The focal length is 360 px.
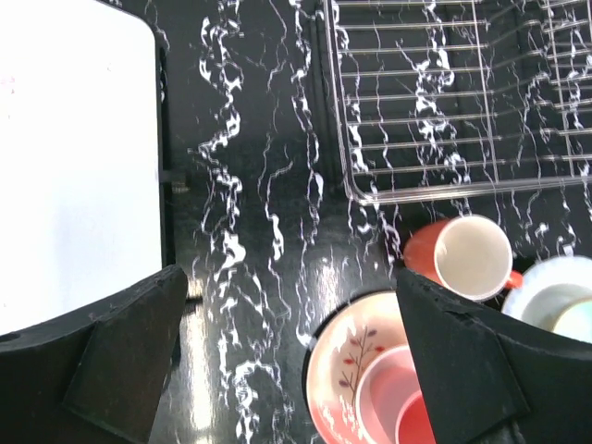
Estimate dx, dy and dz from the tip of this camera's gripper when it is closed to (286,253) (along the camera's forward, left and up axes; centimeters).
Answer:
(28.3, 1.1, -1.5)

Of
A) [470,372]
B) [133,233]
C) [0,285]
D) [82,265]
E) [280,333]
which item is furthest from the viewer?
[280,333]

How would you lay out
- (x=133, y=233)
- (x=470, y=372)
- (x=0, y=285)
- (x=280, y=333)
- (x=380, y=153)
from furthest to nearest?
(x=380, y=153) → (x=280, y=333) → (x=133, y=233) → (x=0, y=285) → (x=470, y=372)

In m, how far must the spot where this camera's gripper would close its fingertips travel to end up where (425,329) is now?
0.06

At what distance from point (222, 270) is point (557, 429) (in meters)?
0.38

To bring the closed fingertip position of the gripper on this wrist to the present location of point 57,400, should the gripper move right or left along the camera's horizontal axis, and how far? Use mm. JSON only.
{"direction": "left", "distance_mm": 43}

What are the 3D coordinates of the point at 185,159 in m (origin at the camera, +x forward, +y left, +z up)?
(0.424, 0.132, 0.078)

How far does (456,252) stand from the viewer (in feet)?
1.32

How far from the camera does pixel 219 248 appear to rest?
0.42 metres

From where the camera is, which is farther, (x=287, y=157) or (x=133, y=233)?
(x=287, y=157)

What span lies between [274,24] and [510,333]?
46.6 cm

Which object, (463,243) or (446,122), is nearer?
(463,243)

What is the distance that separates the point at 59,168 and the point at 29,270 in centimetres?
9.5

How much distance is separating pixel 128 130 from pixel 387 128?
11.99 inches

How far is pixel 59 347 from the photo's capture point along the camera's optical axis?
67 mm

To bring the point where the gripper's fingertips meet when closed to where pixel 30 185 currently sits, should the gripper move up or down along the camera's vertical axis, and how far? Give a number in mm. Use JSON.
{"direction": "up", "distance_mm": 54}

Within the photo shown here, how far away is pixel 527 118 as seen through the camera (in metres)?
0.48

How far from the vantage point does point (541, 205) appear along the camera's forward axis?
0.48 m

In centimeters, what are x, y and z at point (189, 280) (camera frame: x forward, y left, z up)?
(41.6, 12.5, -6.4)

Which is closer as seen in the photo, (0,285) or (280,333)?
(0,285)

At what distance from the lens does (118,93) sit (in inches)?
14.81

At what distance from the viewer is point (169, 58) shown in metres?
0.43

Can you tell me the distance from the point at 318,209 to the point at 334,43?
0.21 metres

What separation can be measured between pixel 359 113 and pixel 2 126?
0.37 m

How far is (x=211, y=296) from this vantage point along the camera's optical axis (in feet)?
1.37

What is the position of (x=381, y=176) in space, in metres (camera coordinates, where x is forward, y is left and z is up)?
(0.453, -0.106, 0.062)

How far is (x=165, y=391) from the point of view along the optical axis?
0.41 meters
